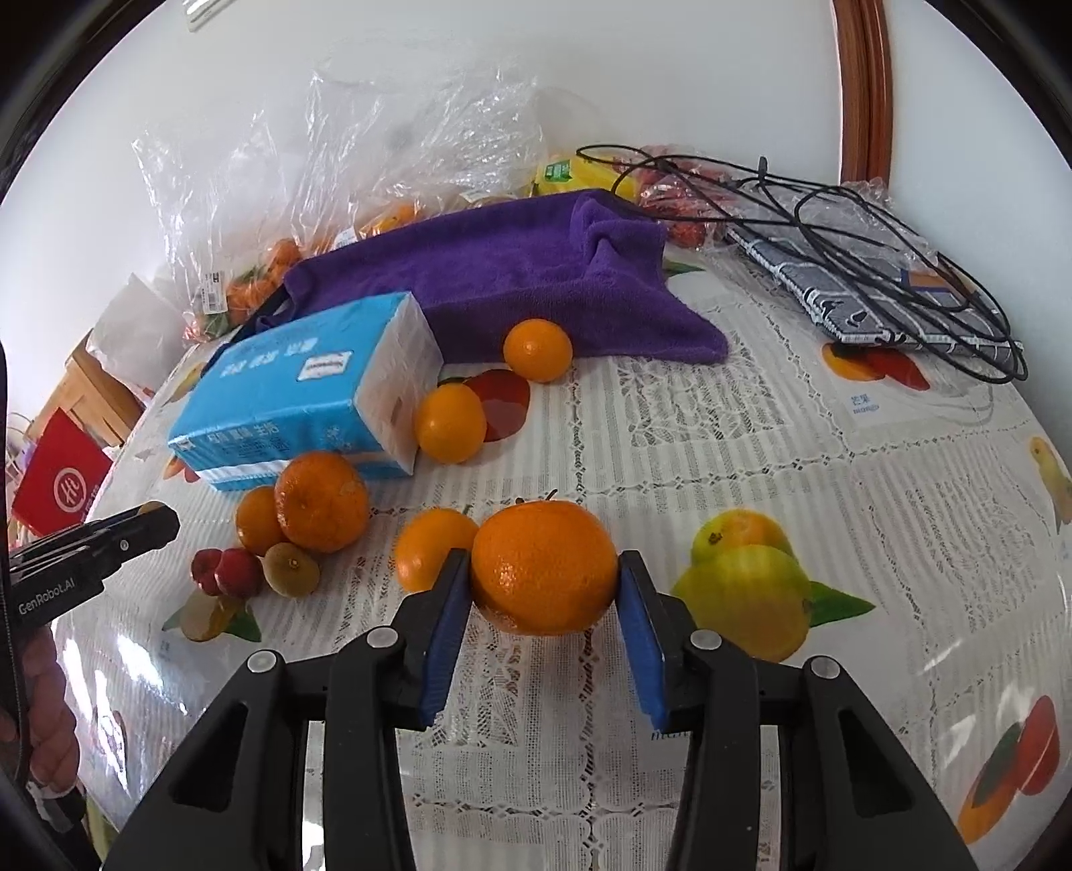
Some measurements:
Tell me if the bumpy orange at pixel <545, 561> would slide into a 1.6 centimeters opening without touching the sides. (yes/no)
no
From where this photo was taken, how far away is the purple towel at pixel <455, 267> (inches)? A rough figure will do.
approx. 13 inches
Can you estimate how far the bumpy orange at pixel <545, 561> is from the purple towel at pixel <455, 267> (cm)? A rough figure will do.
approx. 31 centimeters
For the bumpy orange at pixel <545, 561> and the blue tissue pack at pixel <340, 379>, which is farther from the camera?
the blue tissue pack
